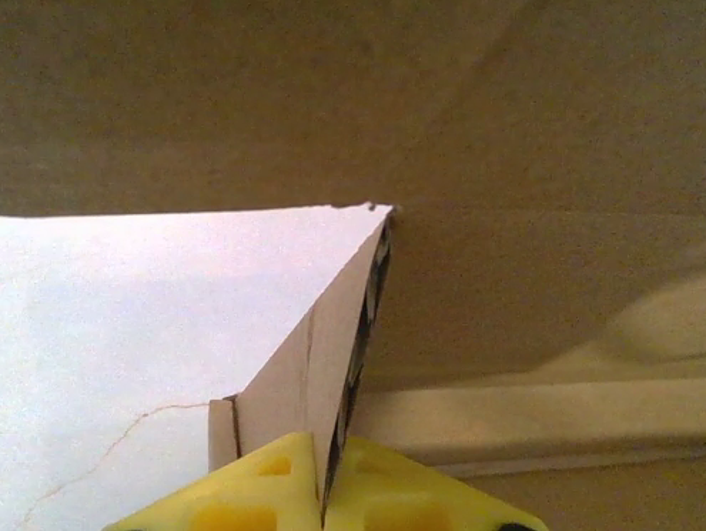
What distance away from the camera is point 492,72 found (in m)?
0.07

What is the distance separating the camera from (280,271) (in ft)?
1.25

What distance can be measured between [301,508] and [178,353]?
0.782ft

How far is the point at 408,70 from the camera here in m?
0.07

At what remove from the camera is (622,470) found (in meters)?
0.27

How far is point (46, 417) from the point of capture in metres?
0.24

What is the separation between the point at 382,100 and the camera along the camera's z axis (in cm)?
7.6

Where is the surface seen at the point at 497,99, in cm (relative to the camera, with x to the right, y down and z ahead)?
(2.0, -2.4, 8.1)

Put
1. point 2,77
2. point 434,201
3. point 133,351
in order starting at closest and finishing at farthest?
point 2,77 → point 434,201 → point 133,351

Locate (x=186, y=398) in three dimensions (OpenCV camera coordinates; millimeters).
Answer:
(-80, 64, 265)

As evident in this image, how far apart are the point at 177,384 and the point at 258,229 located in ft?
0.59

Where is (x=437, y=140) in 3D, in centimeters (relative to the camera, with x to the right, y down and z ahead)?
(1.3, -1.9, 8.8)

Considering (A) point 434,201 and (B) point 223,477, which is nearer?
(B) point 223,477

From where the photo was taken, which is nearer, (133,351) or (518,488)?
(518,488)

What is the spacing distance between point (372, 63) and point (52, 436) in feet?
0.75

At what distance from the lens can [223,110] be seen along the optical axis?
72 millimetres

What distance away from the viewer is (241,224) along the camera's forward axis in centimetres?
42.6

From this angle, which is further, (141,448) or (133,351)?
(133,351)

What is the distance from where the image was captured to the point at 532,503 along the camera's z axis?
0.24m

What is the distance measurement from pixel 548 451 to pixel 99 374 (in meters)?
0.21

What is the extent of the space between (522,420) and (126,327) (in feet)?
0.68

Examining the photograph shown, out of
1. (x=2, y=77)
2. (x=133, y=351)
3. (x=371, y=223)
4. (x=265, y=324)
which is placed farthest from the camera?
(x=371, y=223)
